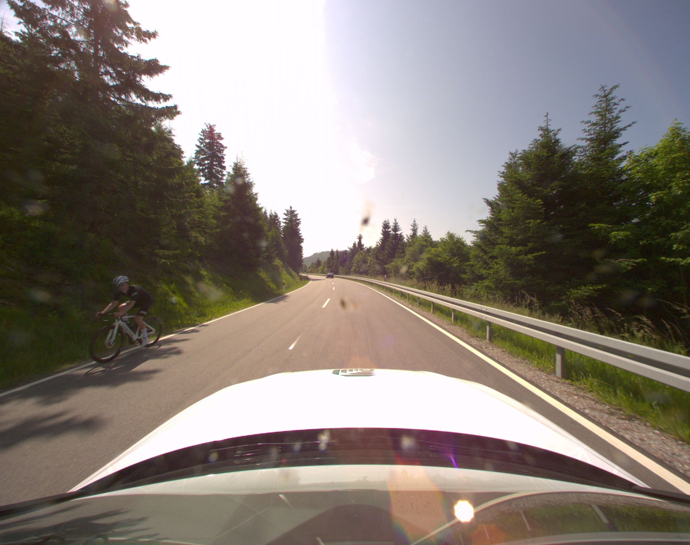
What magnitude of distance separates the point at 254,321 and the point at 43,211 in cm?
865

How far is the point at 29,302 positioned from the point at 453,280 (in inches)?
1134

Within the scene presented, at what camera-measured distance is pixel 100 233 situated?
10916 millimetres

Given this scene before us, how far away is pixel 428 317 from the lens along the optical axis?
8.90 metres

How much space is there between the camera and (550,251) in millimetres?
11707

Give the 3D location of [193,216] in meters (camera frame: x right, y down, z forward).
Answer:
(-8.60, -2.97, 14.19)

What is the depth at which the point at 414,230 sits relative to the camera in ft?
167

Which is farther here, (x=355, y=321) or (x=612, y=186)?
(x=612, y=186)

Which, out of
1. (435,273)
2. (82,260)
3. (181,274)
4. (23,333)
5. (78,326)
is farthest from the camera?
(435,273)

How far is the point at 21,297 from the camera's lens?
6.72m

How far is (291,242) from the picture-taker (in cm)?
6147

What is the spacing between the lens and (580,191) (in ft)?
36.3

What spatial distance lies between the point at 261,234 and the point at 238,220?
2.24m

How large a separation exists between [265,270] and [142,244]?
55.8 ft

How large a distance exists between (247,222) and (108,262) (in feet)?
42.0

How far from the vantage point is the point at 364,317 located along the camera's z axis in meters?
8.88

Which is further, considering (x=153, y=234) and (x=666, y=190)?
(x=153, y=234)

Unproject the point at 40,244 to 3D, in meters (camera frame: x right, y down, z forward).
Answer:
(-9.63, -0.81, 8.04)

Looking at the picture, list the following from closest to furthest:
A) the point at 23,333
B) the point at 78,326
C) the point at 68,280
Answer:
1. the point at 23,333
2. the point at 78,326
3. the point at 68,280

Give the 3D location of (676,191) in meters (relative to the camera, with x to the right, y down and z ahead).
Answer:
(10.68, -2.57, 8.43)

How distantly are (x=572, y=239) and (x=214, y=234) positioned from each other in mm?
21453

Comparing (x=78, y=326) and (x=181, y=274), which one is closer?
(x=78, y=326)

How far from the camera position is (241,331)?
7.03m
